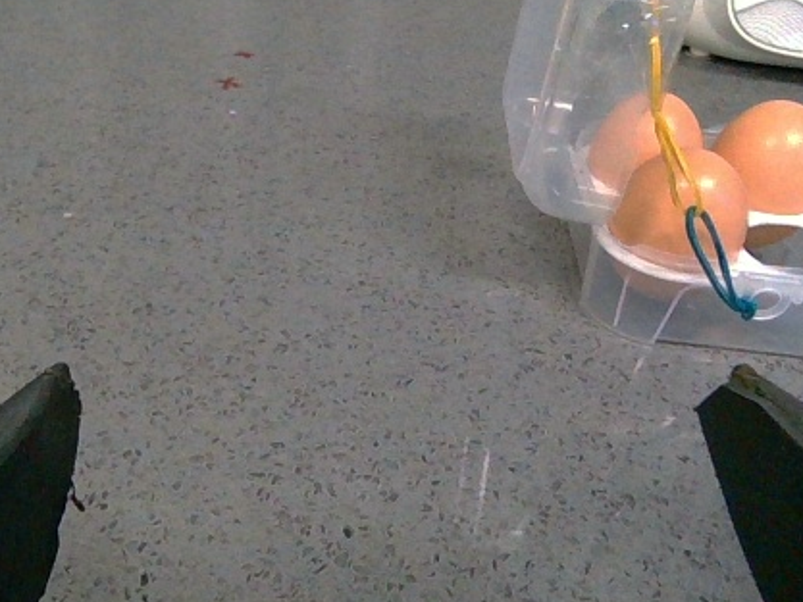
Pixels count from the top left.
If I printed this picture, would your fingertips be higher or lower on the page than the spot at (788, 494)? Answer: The fingertips are higher in the picture.
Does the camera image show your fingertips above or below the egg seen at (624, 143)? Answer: The fingertips appear below the egg seen at (624, 143) in the camera image.
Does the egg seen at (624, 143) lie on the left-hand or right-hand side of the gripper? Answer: Easy: right.
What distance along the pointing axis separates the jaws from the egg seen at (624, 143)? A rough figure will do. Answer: 7 inches more.
